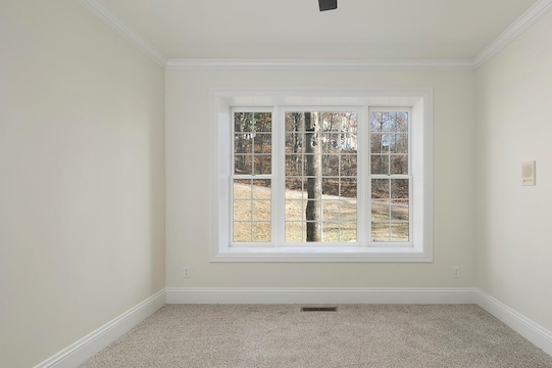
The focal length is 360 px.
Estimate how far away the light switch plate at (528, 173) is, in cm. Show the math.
Edge pixels: (528, 161), (528, 186)
Real size ~ 20.9 cm
Size in the image = 186 - 161 = 25 px
Depth = focal length * real size / size in the image = 360 * 20.9 / 25 = 301.0 cm
